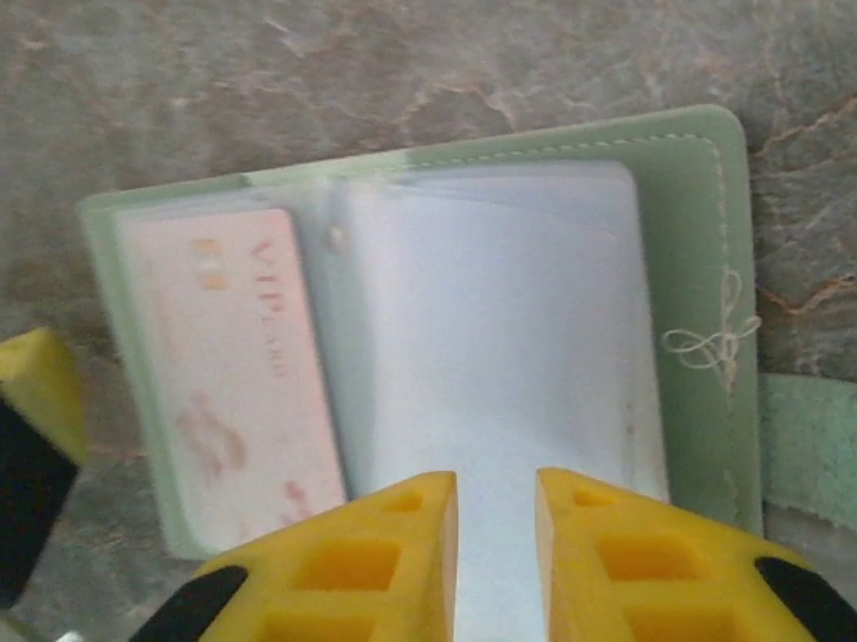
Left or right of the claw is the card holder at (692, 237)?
Right, as far as I can tell.
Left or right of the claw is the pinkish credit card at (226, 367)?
Left, as far as I can tell.
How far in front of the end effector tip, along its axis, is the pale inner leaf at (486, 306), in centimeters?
1.8 cm along the approach axis.
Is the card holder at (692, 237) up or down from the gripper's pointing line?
Move the gripper up.
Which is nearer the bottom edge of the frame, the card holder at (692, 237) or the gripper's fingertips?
The gripper's fingertips are nearer the bottom of the frame than the card holder at (692, 237).
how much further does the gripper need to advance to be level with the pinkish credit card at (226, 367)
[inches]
That'd be 1.7 in.
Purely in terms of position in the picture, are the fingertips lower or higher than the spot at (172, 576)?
The fingertips are higher in the picture.
